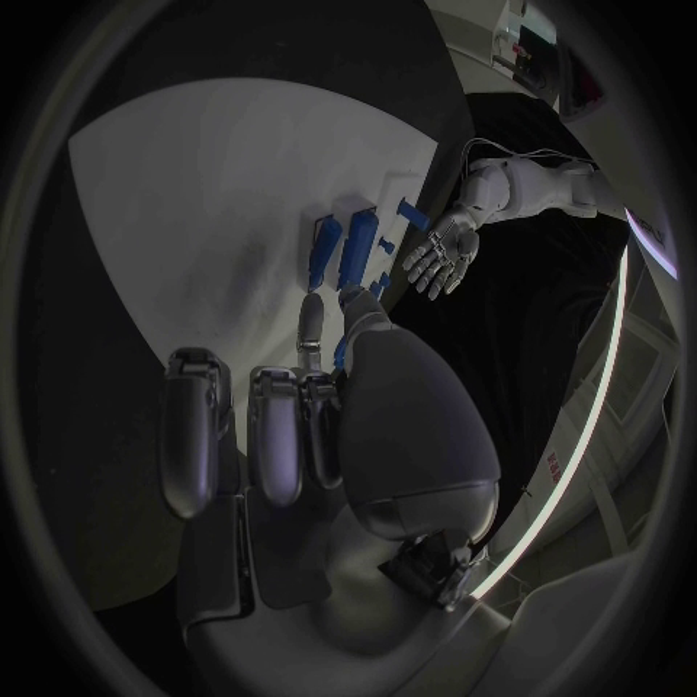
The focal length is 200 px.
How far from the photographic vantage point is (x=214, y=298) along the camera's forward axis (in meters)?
0.103

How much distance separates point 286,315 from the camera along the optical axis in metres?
0.178

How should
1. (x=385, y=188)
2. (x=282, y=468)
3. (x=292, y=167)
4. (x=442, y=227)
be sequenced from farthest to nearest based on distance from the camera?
1. (x=442, y=227)
2. (x=385, y=188)
3. (x=292, y=167)
4. (x=282, y=468)

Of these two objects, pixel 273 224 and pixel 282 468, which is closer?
pixel 282 468

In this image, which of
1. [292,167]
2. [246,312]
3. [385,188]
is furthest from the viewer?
[385,188]

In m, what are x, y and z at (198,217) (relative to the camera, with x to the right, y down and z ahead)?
(-0.069, -0.050, 0.070)

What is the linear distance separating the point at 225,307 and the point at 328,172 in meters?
0.106

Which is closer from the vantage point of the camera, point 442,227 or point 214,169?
point 214,169

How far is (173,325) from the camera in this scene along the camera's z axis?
8.6cm

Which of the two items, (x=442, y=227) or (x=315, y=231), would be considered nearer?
(x=315, y=231)

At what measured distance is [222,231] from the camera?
86 millimetres

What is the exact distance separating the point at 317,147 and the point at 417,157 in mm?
193

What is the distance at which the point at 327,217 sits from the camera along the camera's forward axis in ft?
0.476

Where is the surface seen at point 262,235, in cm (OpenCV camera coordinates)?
(-5.1, -5.6, 10.9)

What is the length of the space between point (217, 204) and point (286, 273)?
76 mm

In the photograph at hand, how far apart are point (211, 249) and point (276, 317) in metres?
0.085

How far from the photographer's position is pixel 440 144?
0.270 m

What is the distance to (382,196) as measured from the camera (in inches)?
7.81

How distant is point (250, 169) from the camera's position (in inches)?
3.08

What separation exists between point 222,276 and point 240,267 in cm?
1.2

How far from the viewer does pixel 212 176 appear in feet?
0.213

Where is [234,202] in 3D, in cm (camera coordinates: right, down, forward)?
(-5.7, -6.1, 8.2)

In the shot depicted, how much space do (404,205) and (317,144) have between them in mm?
158
